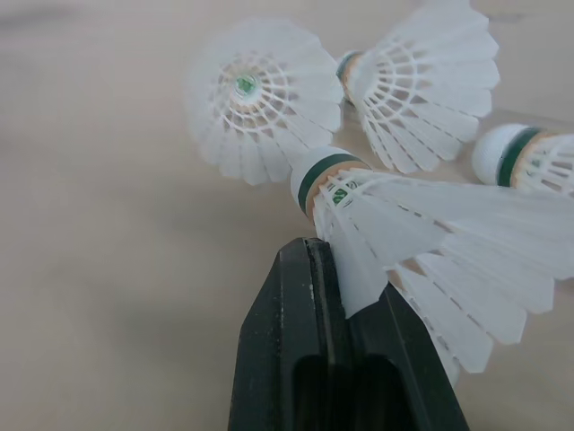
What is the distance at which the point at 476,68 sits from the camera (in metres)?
0.145

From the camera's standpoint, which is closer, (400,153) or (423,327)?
(423,327)

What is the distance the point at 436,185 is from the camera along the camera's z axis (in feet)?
0.266

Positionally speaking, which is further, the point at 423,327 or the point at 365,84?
the point at 365,84

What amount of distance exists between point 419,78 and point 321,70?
0.043 metres

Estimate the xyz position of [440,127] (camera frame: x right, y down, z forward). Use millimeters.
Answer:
(68, -39, 156)

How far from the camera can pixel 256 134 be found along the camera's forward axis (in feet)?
0.518

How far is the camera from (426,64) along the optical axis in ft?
0.493

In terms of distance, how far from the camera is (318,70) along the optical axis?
158mm

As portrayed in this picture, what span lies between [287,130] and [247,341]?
11.4 cm

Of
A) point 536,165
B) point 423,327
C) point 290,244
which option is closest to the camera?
point 423,327

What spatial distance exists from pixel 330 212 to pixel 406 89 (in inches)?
3.59

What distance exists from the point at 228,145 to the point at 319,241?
3.33 inches

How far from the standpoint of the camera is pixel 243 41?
151mm

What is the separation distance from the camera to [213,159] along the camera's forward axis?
15.8 cm

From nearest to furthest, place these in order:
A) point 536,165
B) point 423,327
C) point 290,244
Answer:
point 423,327, point 290,244, point 536,165

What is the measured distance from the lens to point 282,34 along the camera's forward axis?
151 mm

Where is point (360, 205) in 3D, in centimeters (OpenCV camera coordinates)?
(1.8, -0.3, 8.7)

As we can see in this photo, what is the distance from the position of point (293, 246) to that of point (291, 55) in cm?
10.4

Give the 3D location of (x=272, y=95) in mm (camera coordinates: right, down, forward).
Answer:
(-7, -54, 157)

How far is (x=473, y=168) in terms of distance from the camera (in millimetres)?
150

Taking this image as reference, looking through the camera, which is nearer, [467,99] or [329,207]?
[329,207]

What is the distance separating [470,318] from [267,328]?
5.8 cm
